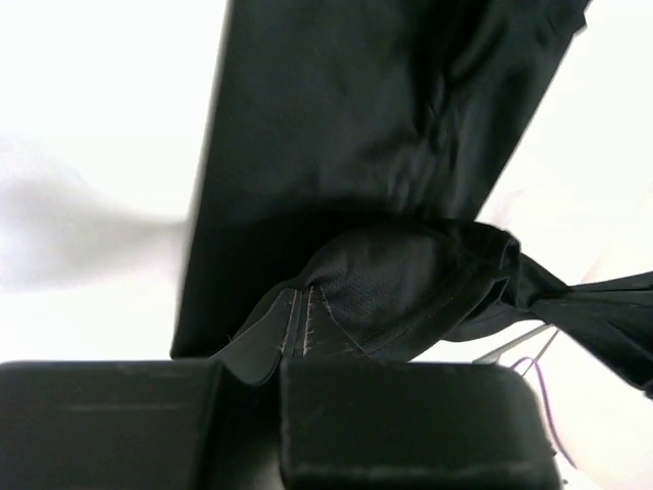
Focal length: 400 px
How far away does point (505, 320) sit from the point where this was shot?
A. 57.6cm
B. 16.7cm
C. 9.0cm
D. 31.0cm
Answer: D.
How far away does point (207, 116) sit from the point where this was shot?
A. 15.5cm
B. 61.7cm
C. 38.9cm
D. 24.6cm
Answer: A.
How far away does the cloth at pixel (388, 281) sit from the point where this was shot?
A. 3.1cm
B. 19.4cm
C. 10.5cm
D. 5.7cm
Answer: B.
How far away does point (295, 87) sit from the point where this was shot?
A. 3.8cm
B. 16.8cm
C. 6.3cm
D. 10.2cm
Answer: B.
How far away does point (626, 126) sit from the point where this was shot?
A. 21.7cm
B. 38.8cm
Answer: B.
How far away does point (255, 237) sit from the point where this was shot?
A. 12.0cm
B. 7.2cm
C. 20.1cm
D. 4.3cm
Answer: C.
